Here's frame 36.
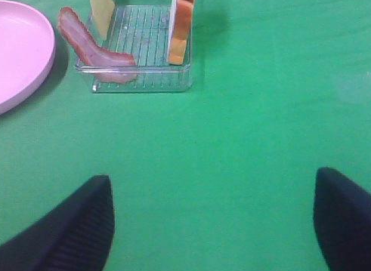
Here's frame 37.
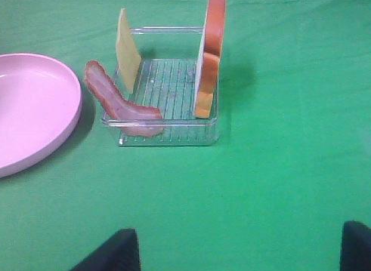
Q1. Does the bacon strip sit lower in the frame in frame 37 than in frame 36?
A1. yes

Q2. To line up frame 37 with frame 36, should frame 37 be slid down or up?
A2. up

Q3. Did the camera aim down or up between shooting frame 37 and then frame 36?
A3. down

